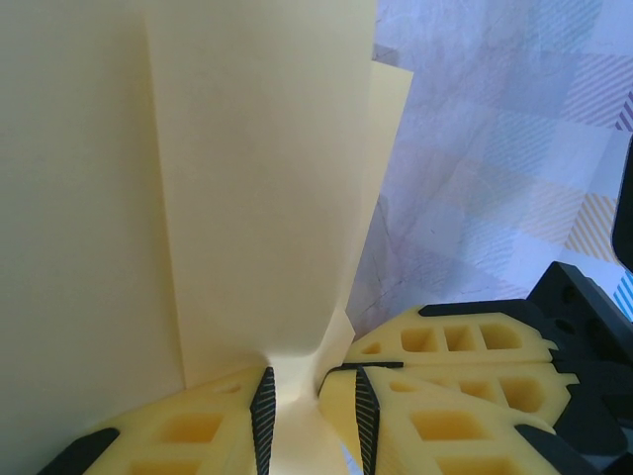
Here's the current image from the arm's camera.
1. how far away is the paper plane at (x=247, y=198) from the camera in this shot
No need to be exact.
0.07 m.
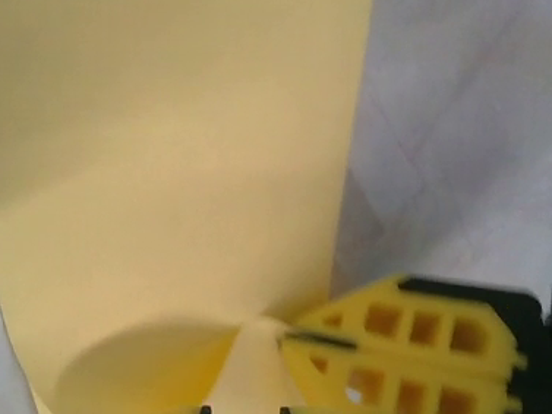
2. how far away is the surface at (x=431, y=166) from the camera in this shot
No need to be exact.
0.20 m.
